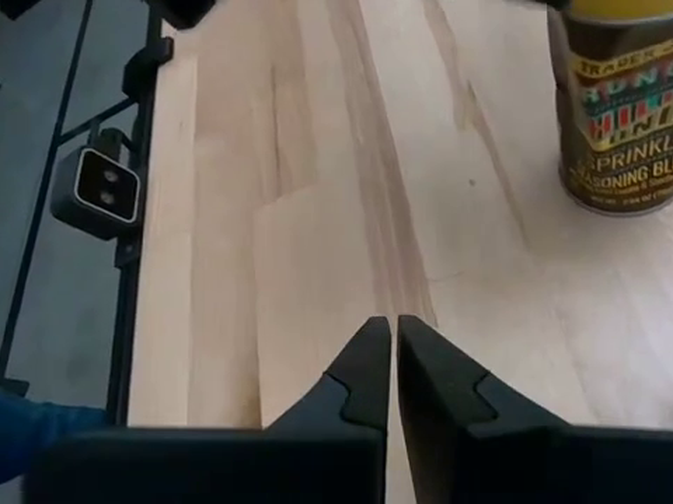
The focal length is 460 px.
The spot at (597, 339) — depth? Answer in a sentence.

Looking through the camera, the spot at (597, 339) is about 16.5 centimetres away.

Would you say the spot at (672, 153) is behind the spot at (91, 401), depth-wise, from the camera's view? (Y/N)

N

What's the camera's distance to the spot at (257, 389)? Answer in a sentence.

In camera coordinates, the spot at (257, 389) has a depth of 22.4 centimetres.

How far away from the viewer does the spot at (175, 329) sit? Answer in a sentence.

The estimated depth of the spot at (175, 329) from the camera is 26.5 centimetres.

